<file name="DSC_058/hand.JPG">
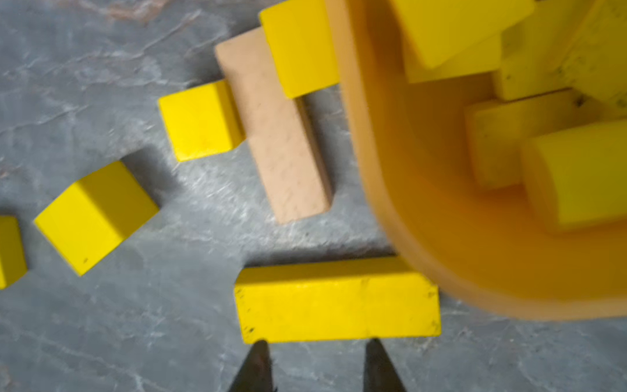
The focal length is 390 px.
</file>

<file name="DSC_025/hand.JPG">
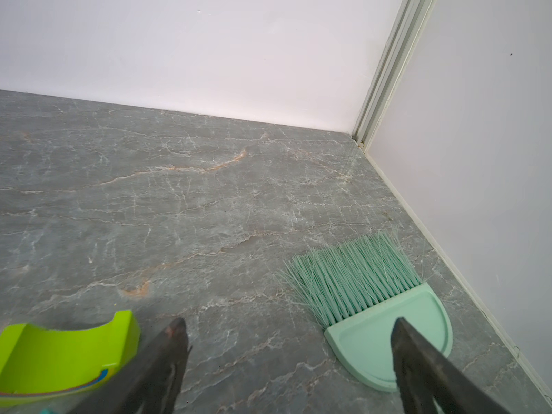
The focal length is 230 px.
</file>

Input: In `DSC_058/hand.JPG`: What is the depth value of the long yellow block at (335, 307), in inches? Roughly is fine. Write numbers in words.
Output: Seven inches
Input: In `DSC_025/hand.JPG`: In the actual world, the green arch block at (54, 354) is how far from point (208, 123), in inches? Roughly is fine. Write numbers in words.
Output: Thirteen inches
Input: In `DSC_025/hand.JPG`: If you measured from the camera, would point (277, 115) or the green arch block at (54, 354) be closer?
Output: The green arch block at (54, 354)
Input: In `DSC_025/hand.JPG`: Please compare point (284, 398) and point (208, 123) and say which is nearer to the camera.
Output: Point (284, 398)
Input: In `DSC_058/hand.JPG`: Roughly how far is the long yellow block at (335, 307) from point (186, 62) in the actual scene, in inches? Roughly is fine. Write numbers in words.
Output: Five inches
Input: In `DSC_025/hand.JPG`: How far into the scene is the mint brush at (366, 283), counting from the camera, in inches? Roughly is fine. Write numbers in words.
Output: Eight inches
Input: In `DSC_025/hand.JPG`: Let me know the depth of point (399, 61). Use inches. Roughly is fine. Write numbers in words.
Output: Sixteen inches
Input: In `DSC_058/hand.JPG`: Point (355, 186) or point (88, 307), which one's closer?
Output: Point (355, 186)
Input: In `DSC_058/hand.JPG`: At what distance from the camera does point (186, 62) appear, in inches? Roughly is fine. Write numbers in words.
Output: Seven inches
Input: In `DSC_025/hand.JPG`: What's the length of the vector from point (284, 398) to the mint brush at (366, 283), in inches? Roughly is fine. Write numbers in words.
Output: Four inches
